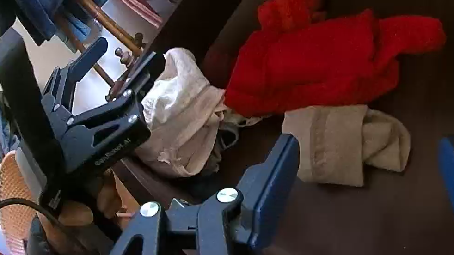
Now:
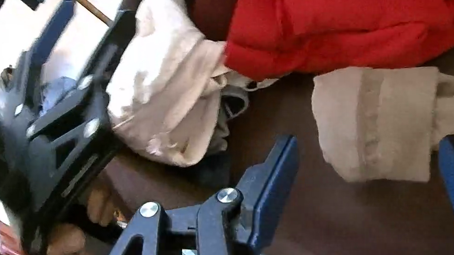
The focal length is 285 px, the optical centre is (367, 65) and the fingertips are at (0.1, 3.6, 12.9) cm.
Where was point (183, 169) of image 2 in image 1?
[184, 180]
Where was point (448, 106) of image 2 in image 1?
[371, 129]
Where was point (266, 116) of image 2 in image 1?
[250, 150]
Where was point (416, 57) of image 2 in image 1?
[354, 99]
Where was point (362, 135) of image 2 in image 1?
[313, 146]
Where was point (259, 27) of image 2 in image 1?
[249, 79]
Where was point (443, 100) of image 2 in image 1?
[367, 125]
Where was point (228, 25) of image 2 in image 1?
[227, 78]
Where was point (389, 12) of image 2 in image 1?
[334, 69]
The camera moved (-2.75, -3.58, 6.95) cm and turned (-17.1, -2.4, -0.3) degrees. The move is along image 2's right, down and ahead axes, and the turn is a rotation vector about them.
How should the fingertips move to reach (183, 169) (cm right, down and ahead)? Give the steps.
Match in image 1: (184, 180)
Lens distortion: too large to triangulate
Depth by eye ≈ 17.3 cm
Right of the camera ≈ -14.0 cm
Down from the camera ≈ 7.9 cm
From the fingertips = (right, down, depth) − fingertips = (-14.0, 7.9, 17.3) − (0.1, 3.6, 12.9) = (-14.1, 4.3, 4.4) cm
Is that point where the fingertips would close? no
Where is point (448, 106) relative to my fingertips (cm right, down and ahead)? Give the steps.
Match in image 1: (371, 129)
Lens distortion: small
Without the rotation = (371, 129) rotated by (17.1, 2.4, 0.3) degrees = (383, 43)
Shift in x = 383 − 448 = -65 px
Pixels from centre = 383 − 367 = 16 px
Depth = (focal length × move right − pixels from centre × move ahead) / shift = (285 × (-2.75) − 16 × 6.95) / (-65) = (-783.75 − 111.2) / (-65) = -894.95 / (-65) = 13.8 cm
Right of the camera ≈ 4.1 cm
Down from the camera ≈ 2.0 cm
From the fingertips = (right, down, depth) − fingertips = (4.1, 2.0, 13.8) − (0.1, 3.6, 12.9) = (4.0, -1.6, 0.9) cm
Is that point where the fingertips would close? maybe
